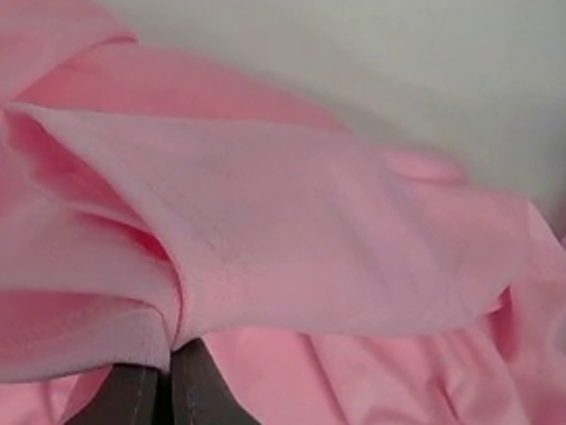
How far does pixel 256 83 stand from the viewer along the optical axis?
382 millimetres

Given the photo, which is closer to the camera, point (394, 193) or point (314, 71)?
point (394, 193)

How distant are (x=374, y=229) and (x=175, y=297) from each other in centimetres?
8.0

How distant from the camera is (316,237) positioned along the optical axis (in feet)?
0.661

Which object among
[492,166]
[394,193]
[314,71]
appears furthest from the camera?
[492,166]

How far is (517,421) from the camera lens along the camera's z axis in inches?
17.98

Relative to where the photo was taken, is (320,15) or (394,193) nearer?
(394,193)

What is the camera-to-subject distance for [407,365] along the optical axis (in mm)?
432

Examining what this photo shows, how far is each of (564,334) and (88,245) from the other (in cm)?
37.4

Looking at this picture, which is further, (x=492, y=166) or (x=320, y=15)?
(x=492, y=166)

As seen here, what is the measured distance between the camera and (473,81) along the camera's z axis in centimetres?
46.1

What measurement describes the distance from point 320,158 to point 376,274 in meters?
0.037

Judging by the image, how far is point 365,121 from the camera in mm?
429

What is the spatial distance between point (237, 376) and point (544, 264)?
182 millimetres

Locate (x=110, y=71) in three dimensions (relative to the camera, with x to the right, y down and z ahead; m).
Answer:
(-0.075, -0.061, 0.350)

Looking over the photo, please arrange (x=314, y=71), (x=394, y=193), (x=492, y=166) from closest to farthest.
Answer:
(x=394, y=193) → (x=314, y=71) → (x=492, y=166)

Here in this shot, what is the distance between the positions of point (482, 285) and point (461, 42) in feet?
0.434

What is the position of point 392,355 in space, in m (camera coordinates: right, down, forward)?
(0.055, 0.074, 0.426)

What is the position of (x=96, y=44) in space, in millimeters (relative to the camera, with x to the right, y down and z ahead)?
(-81, -73, 350)

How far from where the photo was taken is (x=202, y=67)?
0.369 meters

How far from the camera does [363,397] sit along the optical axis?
42.0 cm

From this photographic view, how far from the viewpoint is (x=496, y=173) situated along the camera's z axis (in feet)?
1.540

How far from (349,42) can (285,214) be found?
0.248 metres
